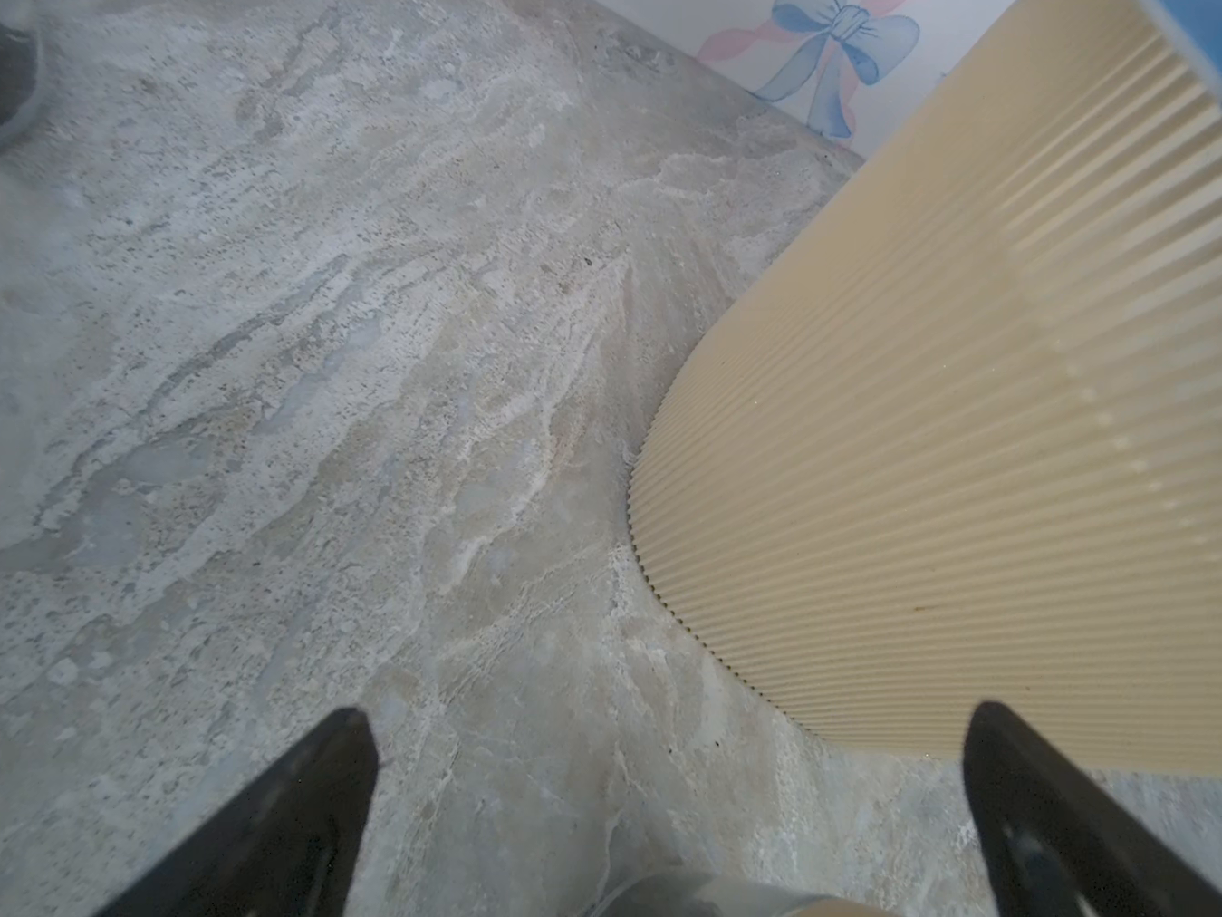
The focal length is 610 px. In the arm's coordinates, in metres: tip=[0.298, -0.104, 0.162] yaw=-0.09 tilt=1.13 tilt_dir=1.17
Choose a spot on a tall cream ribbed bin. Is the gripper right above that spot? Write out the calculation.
Tall cream ribbed bin: pixel (1047, 456)
Going straight down, the gripper lands at: (424, 768)
Gap right in the picture ≈ 0.083 m
Gap up in the picture ≈ 0.053 m
Picture right, in the arm's axes = (cos(yaw), sin(yaw)) = (cos(-0.09), sin(-0.09)) = (0.996, -0.090)
Picture up, in the arm's axes = (-sin(yaw), cos(yaw)) = (0.090, 0.996)
Move = gap right × picture right + gap up × picture up = 0.083 × (0.996, -0.090) + 0.053 × (0.090, 0.996) = (0.087, 0.045) m
New position = tip + move = (0.298, -0.104) + (0.087, 0.045) = (0.385, -0.059) m
Length of the move = √(0.087² + 0.045²) = 0.098 m
Lined up (within 0.02 m)? 0.098 ≥ 0.02, so no
